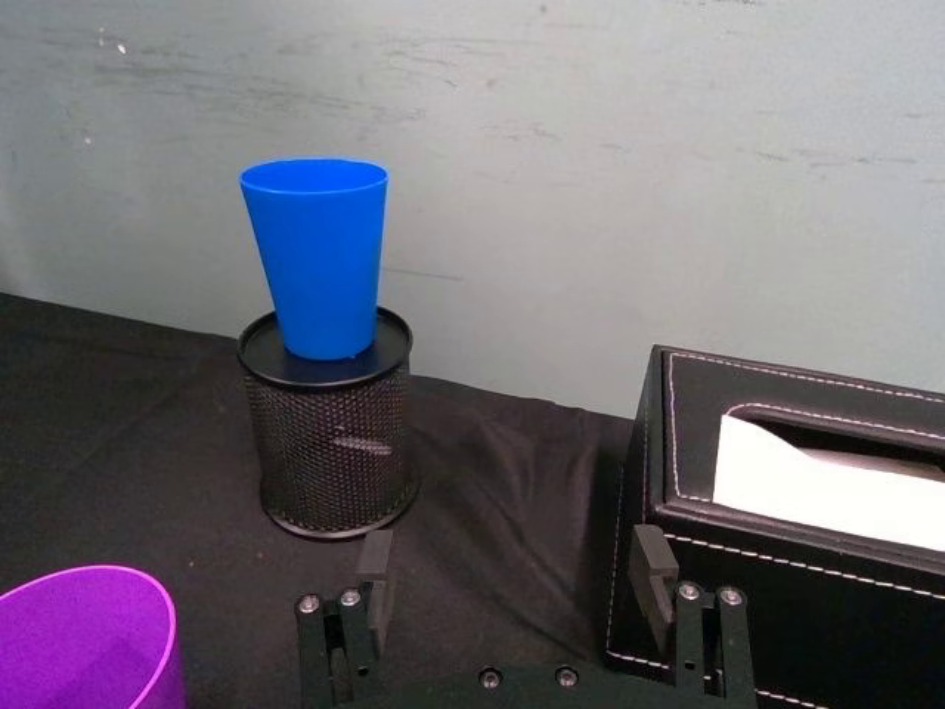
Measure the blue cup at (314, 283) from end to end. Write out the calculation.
Actual size: about 9.5 cm
Edge pixels: (314, 158), (314, 358)
Apparent size = 358 - 158 = 200 px
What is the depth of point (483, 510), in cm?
32.4
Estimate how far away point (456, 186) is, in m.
0.668
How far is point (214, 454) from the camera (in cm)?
35.3
